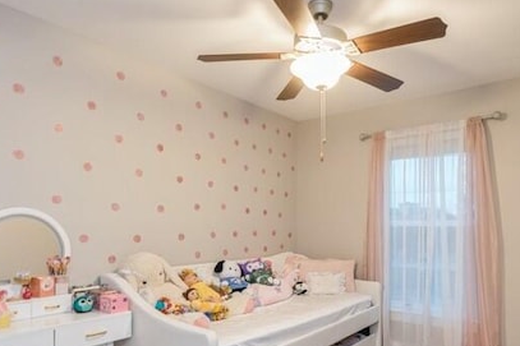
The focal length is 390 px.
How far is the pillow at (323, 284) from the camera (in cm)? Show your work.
Opposite edges: (305, 282), (345, 282)
Real span ≈ 37.3 cm
Span in the image = 345 - 305 = 40 px
Distance from the camera = focal length · real span / span in the image = 390 · 37.3 / 40 = 363.7 cm
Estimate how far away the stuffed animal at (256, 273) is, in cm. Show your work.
Opposite edges: (239, 263), (279, 283)
Real span ≈ 39.6 cm
Span in the image = √((279 - 239)² + (283 - 263)²) = 45 px
Distance from the camera = focal length · real span / span in the image = 390 · 39.6 / 45 = 343.2 cm
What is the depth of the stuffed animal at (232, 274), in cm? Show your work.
Opposite edges: (221, 260), (238, 292)
Real span ≈ 30.7 cm
Span in the image = √((238 - 221)² + (292 - 260)²) = 36 px
Distance from the camera = focal length · real span / span in the image = 390 · 30.7 / 36 = 332.6 cm
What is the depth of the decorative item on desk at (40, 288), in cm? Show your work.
Opposite edges: (29, 287), (55, 287)
Real span ≈ 14.4 cm
Span in the image = 55 - 29 = 26 px
Distance from the camera = focal length · real span / span in the image = 390 · 14.4 / 26 = 216.0 cm
